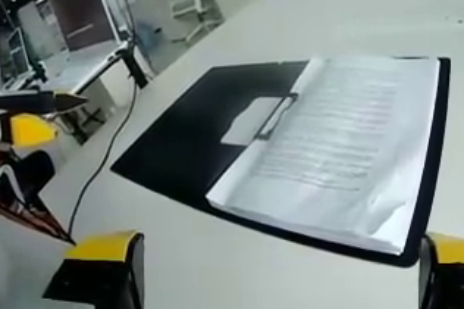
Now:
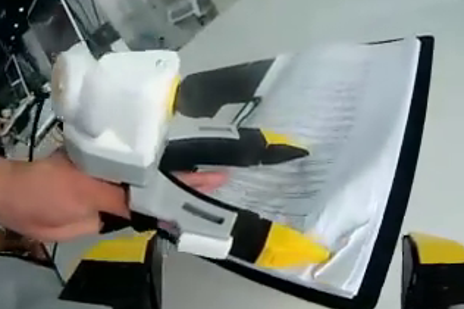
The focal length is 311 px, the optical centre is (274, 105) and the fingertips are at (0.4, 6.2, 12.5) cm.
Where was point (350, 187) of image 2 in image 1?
[391, 172]
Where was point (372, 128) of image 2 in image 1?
[405, 128]
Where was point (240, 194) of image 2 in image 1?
[290, 173]
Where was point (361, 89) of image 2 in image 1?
[394, 95]
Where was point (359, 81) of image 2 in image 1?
[390, 88]
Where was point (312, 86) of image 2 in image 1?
[348, 88]
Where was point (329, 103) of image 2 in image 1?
[366, 104]
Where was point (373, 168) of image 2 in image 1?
[409, 159]
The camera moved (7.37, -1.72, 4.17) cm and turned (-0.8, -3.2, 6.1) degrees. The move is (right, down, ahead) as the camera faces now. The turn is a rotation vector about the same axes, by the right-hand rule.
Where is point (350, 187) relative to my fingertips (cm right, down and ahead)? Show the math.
Match in image 1: (391, 172)
Lens distortion: too large to triangulate
Depth by eye ≈ 22.4 cm
Right of the camera ≈ 5.7 cm
Down from the camera ≈ 6.2 cm
From the fingertips = (right, down, depth) - fingertips = (5.7, 6.2, 22.4) - (0.4, 6.2, 12.5) = (5.3, 0.0, 9.9) cm
Would closing now pinch that exact spot? no
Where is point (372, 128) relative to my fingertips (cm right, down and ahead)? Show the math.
Match in image 1: (405, 128)
Lens distortion: too large to triangulate
Depth by eye ≈ 26.9 cm
Right of the camera ≈ 8.8 cm
Down from the camera ≈ 2.1 cm
From the fingertips = (right, down, depth) - fingertips = (8.8, 2.1, 26.9) - (0.4, 6.2, 12.5) = (8.4, -4.1, 14.4) cm
Would closing now pinch that exact spot? no
